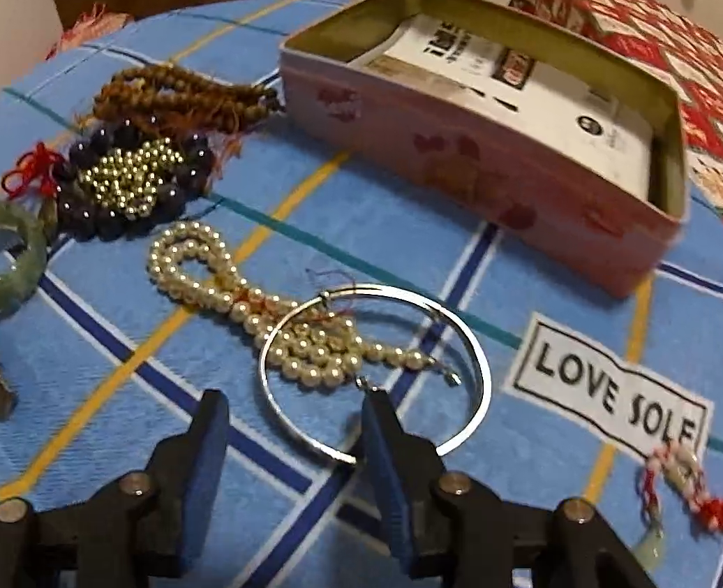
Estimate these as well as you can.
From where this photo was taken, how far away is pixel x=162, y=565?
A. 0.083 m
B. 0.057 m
B. 0.057 m
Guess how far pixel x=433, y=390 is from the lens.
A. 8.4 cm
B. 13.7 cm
B. 13.7 cm
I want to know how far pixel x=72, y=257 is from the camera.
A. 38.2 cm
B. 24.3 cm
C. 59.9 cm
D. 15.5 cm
D. 15.5 cm
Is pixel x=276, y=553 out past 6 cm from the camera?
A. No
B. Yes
B. Yes
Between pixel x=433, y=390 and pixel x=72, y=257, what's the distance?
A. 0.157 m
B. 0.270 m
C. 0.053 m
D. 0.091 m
A. 0.157 m
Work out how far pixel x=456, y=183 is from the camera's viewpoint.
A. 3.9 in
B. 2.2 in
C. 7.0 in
C. 7.0 in
